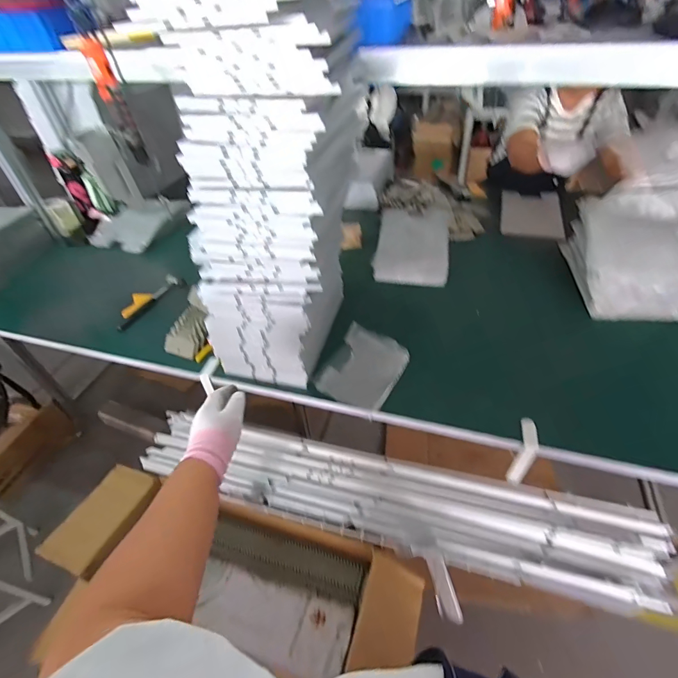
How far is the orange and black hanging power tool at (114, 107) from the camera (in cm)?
72.6
